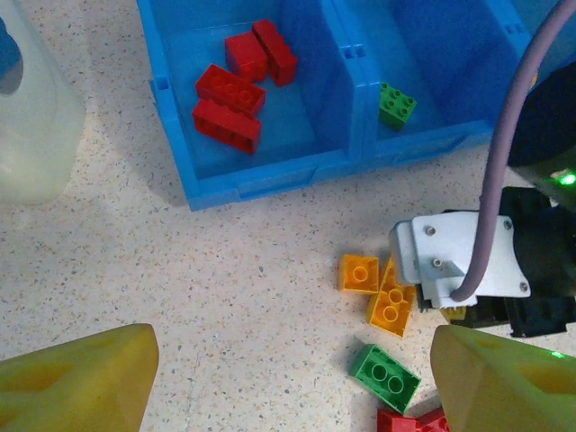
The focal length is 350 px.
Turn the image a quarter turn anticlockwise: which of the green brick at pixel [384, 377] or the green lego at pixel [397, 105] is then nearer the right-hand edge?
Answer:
the green brick
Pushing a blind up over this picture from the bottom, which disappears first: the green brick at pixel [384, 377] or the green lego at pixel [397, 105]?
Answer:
the green brick
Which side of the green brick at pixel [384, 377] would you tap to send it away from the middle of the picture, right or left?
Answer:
left
